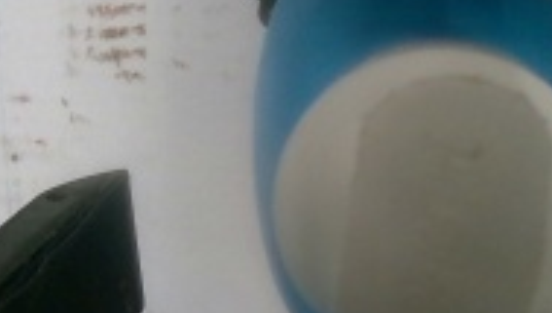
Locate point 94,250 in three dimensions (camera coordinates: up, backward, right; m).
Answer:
(-0.013, -0.088, -0.024)

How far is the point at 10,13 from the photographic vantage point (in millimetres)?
334

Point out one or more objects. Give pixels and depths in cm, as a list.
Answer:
- white cap (442, 203): 8.1 cm

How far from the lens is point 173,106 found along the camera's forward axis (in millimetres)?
331

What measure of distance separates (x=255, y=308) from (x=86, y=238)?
27.2 centimetres

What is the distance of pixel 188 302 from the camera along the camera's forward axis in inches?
13.89

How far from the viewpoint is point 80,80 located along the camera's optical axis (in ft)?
1.10

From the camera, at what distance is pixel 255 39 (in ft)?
1.04

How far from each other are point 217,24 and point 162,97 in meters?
0.05

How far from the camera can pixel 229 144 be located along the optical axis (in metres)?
0.33

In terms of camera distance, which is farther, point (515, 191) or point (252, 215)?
point (252, 215)

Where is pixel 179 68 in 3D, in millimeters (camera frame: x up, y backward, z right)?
(44, -326, -47)

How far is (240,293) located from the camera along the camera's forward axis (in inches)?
13.66

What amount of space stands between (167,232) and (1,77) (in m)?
0.12

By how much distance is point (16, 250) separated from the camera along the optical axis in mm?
77

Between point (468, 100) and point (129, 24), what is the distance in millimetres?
272

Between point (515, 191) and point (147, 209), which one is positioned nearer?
point (515, 191)
